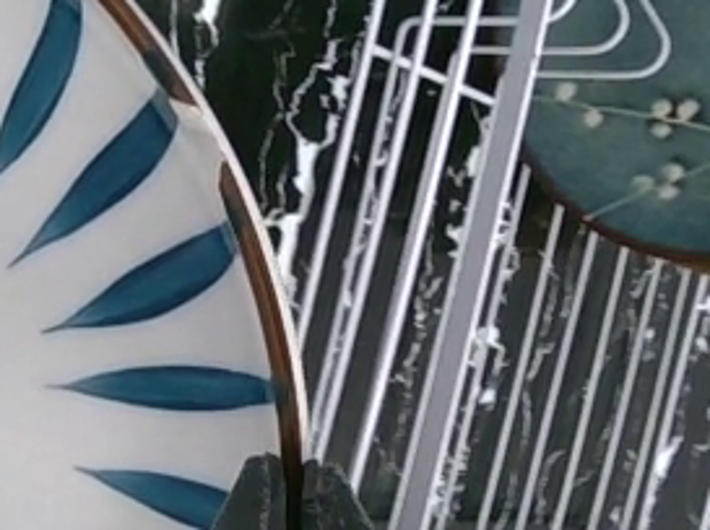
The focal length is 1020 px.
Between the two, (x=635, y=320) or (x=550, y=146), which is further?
(x=635, y=320)

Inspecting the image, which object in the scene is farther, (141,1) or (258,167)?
(258,167)

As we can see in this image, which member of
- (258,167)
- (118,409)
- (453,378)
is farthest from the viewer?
(258,167)

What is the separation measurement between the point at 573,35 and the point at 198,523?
11.91 inches

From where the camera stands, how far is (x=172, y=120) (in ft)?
0.49

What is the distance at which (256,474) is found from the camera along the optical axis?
0.12m

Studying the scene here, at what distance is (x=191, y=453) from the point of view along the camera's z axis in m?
0.16

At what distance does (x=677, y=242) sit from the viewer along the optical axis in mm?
367

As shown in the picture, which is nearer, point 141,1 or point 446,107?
point 141,1

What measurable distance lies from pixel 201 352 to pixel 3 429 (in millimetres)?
41

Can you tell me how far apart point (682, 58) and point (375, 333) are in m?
0.16

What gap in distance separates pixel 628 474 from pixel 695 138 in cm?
25.8

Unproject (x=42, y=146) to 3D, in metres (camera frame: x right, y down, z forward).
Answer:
(-0.048, -0.018, 0.157)

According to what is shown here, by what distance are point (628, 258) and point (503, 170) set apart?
0.872ft

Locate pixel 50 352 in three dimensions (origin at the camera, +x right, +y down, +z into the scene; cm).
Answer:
(-5.0, 1.4, 16.4)

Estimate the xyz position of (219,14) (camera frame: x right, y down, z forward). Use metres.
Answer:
(-0.047, -0.087, 0.359)

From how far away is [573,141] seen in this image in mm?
402

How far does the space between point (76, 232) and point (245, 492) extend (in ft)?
0.20

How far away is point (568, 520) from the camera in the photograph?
54.3 centimetres

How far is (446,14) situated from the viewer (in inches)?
16.84

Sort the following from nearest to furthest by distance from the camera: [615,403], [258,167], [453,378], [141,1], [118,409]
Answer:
[118,409] < [453,378] < [141,1] < [258,167] < [615,403]

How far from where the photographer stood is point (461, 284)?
0.30 metres

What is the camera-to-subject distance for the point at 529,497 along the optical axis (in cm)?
51.7
